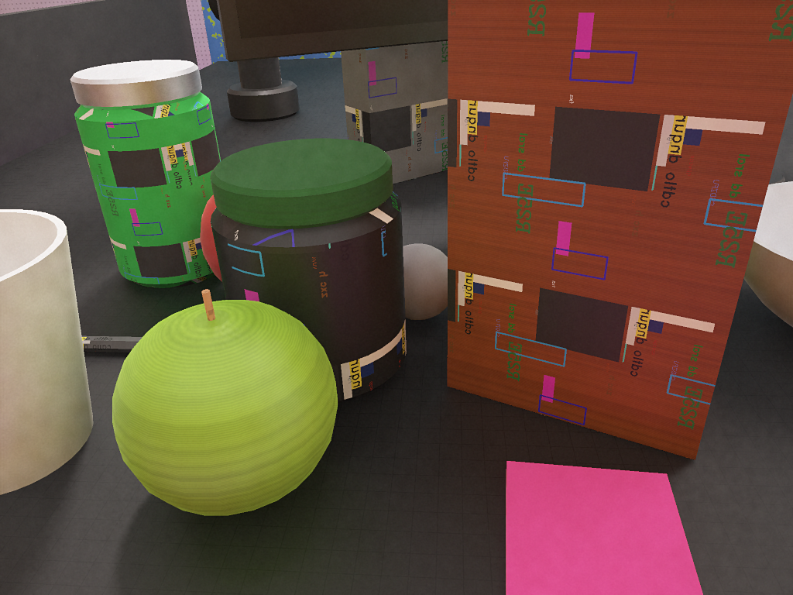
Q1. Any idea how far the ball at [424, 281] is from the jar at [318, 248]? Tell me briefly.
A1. ~8.8 cm

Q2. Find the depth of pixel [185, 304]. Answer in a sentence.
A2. I'd estimate 35.2 cm.

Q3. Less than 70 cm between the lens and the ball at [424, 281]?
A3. yes

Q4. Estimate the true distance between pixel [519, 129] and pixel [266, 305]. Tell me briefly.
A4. Approximately 10.6 cm.

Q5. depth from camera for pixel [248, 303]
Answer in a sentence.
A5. I'd say 21.4 cm.

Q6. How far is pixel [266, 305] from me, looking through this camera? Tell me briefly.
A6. Looks like 21.8 cm.

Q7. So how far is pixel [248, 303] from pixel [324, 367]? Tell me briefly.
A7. Straight line: 3.5 cm.

